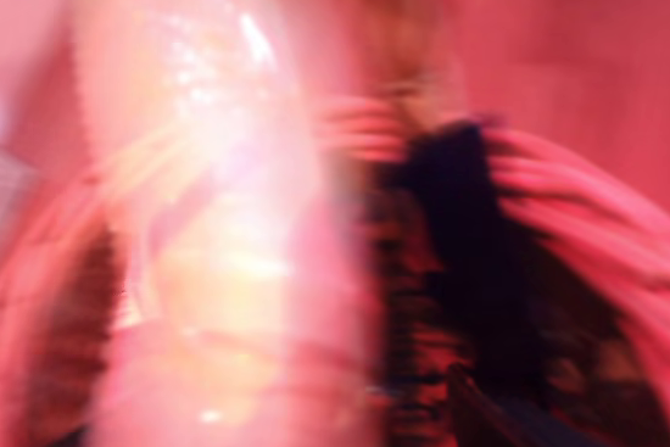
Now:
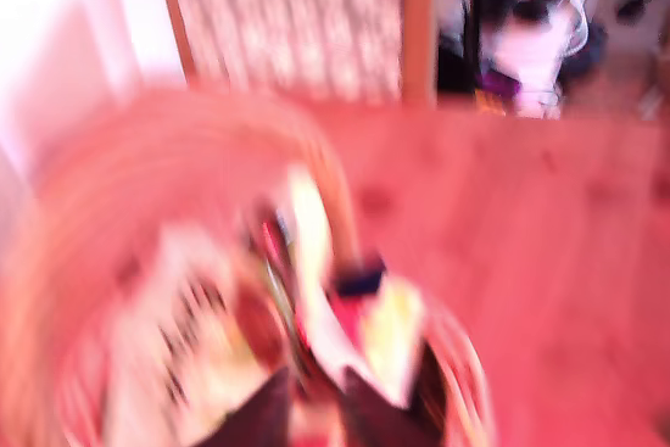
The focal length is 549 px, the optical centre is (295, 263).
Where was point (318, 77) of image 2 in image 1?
out of view
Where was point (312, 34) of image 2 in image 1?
out of view
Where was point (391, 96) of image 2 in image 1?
out of view
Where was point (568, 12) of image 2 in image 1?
out of view
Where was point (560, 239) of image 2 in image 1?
out of view
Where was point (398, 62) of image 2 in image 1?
out of view
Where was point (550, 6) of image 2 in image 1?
out of view
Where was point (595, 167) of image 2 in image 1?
out of view
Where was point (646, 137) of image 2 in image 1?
out of view
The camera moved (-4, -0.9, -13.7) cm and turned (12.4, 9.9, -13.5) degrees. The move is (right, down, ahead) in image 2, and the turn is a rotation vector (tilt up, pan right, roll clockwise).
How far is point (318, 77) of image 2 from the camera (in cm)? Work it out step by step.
Match in image 1: out of view, so can't triangulate
Depth ≈ 66.3 cm
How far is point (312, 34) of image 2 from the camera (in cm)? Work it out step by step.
Match in image 1: out of view, so can't triangulate
Depth ≈ 62.5 cm
